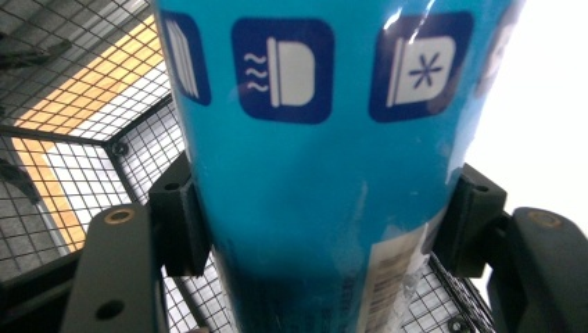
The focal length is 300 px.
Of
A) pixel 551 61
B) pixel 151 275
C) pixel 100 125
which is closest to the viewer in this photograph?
pixel 151 275

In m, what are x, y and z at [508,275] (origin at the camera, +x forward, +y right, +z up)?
(0.070, 0.050, -0.025)

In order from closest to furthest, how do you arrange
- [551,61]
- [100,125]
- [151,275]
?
[151,275], [551,61], [100,125]

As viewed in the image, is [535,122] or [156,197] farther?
[535,122]

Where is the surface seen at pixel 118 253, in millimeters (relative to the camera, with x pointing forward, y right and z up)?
(60, -35, -17)

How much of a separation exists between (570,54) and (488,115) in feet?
0.258

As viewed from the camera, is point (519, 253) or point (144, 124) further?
point (144, 124)

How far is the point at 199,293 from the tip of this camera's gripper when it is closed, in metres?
0.240

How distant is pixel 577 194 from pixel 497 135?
7.6cm

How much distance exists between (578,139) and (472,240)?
0.802 feet

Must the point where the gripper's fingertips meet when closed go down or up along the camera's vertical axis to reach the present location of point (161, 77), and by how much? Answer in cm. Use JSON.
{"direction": "up", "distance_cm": 8.8}

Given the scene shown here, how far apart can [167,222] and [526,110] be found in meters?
0.285

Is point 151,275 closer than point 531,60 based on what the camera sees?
Yes

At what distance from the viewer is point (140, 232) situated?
66 millimetres

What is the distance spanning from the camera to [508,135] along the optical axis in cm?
24.6

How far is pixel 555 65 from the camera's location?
24.3 centimetres

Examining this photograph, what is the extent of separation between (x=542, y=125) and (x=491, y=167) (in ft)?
0.171

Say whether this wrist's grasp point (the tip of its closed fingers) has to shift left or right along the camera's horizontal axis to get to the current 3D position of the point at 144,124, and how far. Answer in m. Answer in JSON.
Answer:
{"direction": "left", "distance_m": 0.156}

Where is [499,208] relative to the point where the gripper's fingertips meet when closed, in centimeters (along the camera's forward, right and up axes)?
(-3.6, 4.2, -0.9)

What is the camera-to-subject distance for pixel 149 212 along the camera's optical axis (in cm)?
7.3

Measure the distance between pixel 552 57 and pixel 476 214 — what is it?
0.836 feet

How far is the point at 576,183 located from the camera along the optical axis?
0.783 ft

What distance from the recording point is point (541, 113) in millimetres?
243

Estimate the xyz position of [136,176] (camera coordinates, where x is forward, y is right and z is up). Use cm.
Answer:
(29.3, -15.4, -1.0)

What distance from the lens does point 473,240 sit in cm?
7.9

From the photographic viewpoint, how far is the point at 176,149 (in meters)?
0.288

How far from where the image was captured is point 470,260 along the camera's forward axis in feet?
0.269
